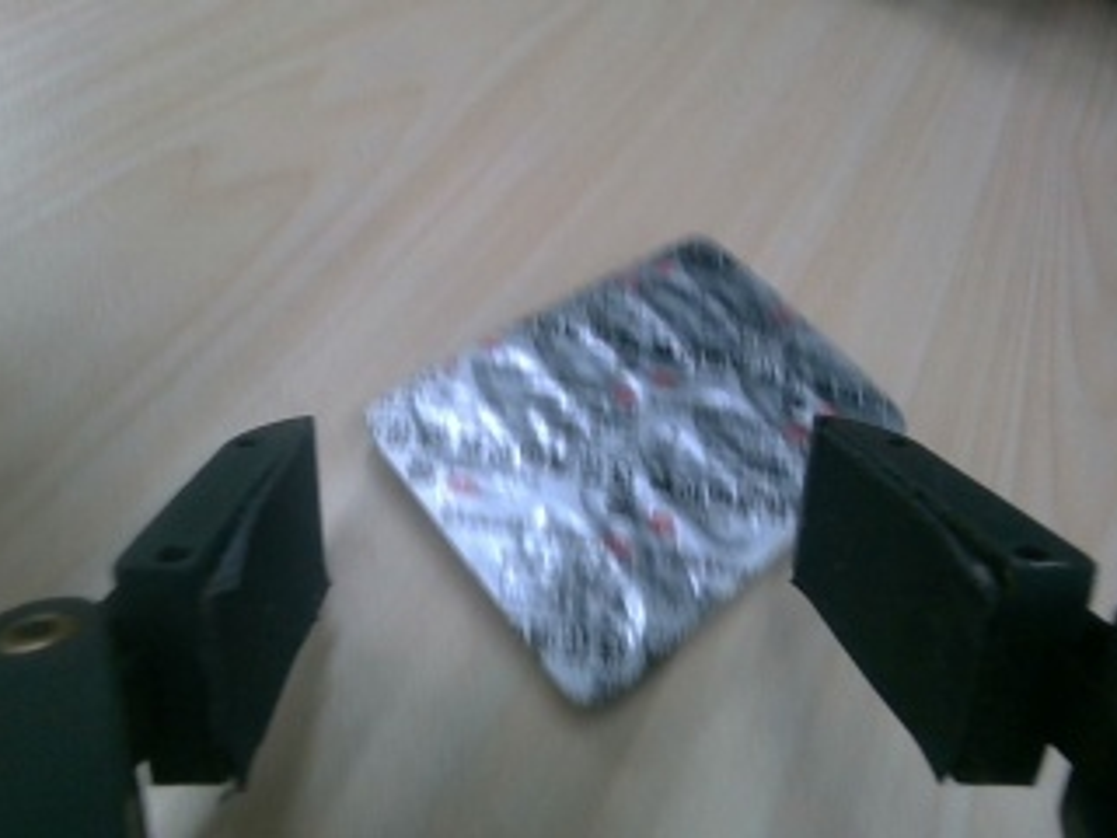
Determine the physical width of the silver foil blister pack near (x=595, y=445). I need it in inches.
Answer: about 2.2 inches
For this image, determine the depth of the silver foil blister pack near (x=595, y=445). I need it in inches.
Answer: about 4.9 inches
